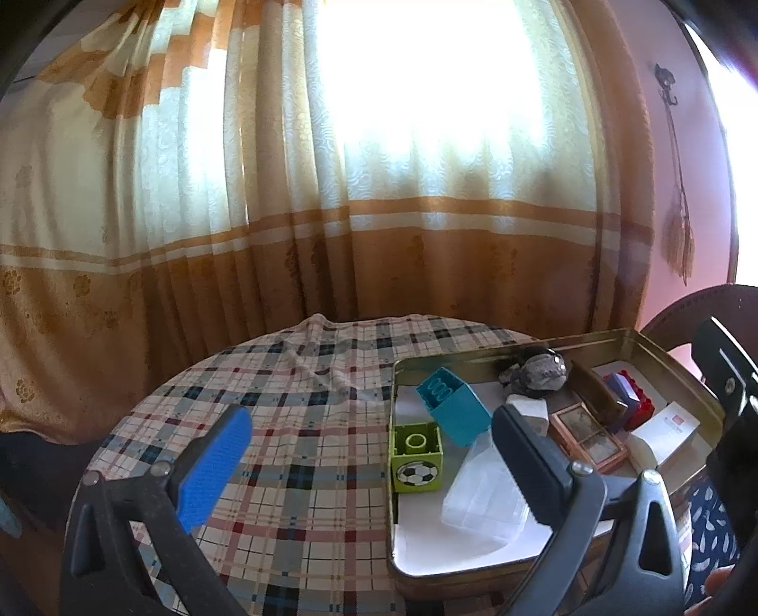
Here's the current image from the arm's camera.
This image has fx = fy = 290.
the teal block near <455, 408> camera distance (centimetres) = 18
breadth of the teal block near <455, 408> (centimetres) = 3
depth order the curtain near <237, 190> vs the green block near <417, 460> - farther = curtain
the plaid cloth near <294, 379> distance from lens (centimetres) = 34
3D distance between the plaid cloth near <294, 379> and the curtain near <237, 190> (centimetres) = 59
